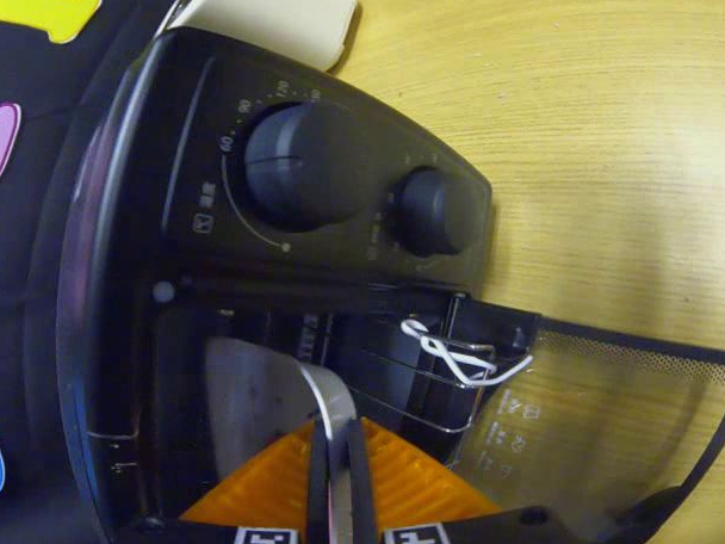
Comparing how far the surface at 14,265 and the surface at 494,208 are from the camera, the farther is the surface at 14,265.
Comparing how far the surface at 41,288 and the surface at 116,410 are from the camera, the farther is the surface at 41,288.
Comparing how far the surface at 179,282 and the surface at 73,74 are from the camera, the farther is the surface at 73,74.
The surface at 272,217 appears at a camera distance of 9.4 centimeters.
